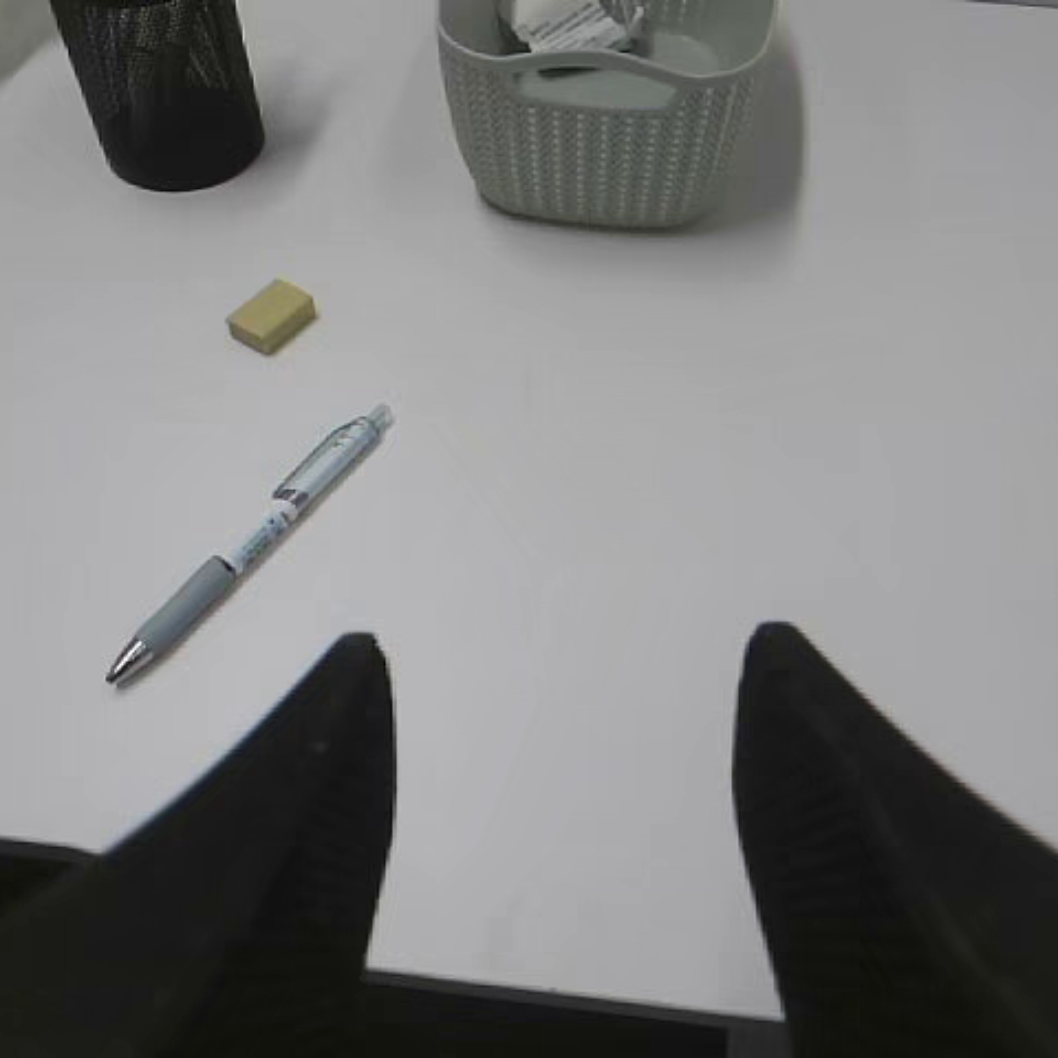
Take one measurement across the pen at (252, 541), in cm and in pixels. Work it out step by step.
Real size ≈ 14.7 cm
Endpoints: (111, 684), (385, 407)
Apparent size = √((385 - 111)² + (684 - 407)²) = 390 px
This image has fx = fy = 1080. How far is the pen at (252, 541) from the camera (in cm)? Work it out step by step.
Depth = focal length × real size / apparent size = 1080 × 14.7 / 390 = 40.7 cm
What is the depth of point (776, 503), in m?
0.424
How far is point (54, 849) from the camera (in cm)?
34.0
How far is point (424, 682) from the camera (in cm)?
37.3
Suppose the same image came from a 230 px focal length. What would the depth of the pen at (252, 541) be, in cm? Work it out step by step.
Depth = focal length × real size / apparent size = 230 × 14.7 / 390 = 8.7 cm
